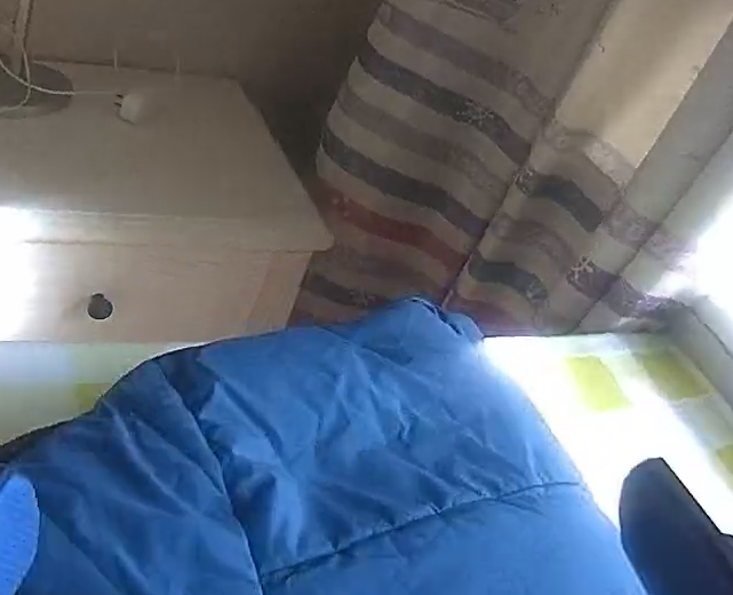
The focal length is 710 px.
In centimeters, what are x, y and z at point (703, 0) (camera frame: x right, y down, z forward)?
(33.2, -28.3, 58.4)

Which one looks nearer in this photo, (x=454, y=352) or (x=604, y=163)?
(x=454, y=352)

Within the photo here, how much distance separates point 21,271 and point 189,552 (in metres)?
0.583

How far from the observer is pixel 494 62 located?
82.7 centimetres

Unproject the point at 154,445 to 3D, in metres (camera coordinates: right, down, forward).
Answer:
(-0.065, 0.046, 0.208)

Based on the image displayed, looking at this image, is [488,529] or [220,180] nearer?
[488,529]

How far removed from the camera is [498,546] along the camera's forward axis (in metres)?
0.228

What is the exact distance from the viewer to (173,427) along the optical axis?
0.214 m

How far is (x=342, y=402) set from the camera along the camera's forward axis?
0.836 feet

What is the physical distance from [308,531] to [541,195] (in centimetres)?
62.7

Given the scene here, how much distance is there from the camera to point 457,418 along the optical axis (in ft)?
0.885

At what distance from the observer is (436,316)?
336 mm

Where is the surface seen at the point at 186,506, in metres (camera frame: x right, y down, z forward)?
(-0.052, 0.061, 0.194)

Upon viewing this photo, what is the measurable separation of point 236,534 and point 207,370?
0.067 m

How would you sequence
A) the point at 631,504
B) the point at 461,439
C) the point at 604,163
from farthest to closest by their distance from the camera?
the point at 604,163, the point at 461,439, the point at 631,504

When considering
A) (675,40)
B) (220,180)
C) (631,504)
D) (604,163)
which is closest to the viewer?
(631,504)

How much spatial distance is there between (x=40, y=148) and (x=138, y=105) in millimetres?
162

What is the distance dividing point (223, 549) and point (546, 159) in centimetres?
64.0

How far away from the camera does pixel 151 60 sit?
3.219ft

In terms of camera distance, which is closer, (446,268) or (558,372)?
(558,372)

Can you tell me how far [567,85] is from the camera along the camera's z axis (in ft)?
2.321

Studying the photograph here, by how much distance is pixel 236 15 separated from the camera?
99.5 centimetres

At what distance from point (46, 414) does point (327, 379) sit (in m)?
0.157
